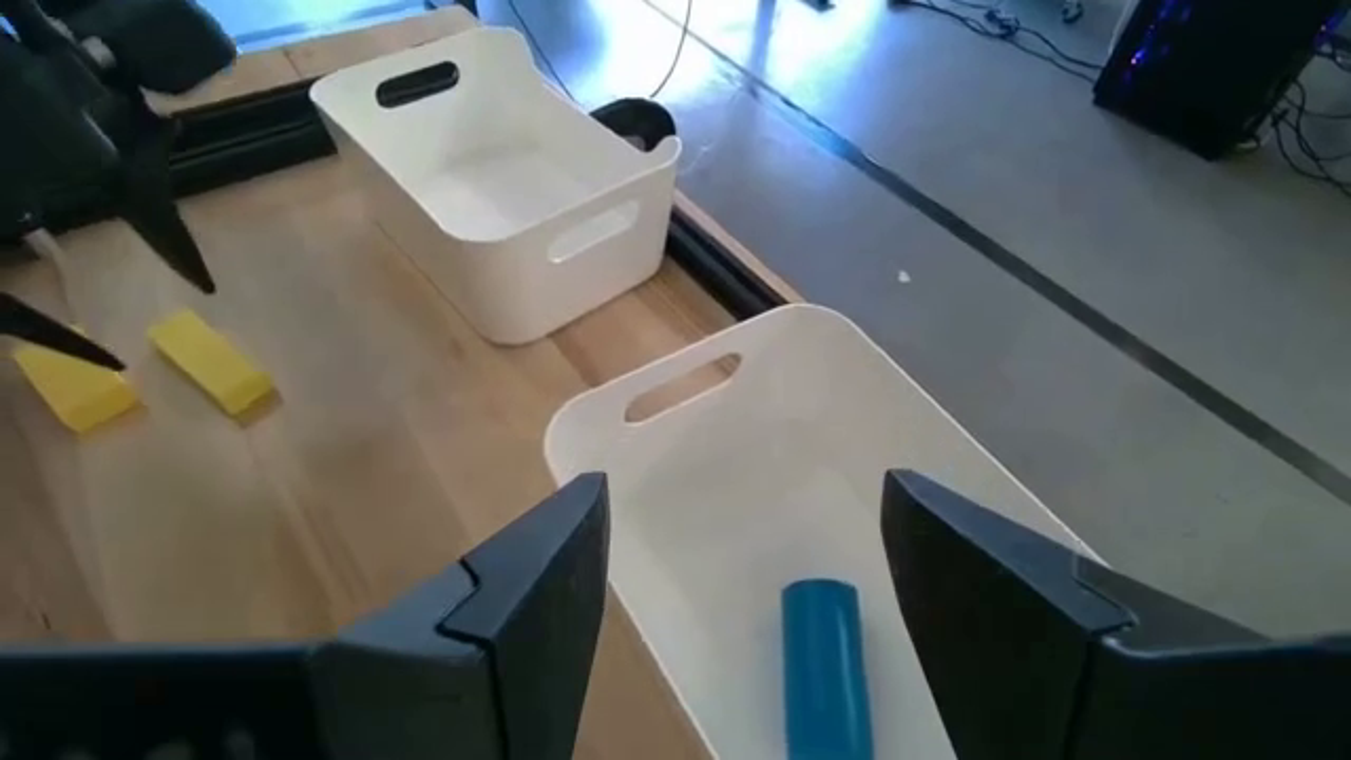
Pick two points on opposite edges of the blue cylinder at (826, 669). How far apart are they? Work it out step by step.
Real size ~ 3.0 cm
Edges: (783, 671), (863, 668)
Size in pixels = sqrt((863 - 783)**2 + (671 - 668)**2) = 80 px
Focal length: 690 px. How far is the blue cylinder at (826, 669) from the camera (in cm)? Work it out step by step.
Distance = focal length * real size / size in pixels = 690 * 3.0 / 80 = 25.9 cm
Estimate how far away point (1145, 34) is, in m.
2.223
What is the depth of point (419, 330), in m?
0.388
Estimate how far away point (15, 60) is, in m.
0.189
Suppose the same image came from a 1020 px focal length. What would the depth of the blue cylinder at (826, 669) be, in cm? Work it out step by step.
Distance = focal length * real size / size in pixels = 1020 * 3.0 / 80 = 38.2 cm
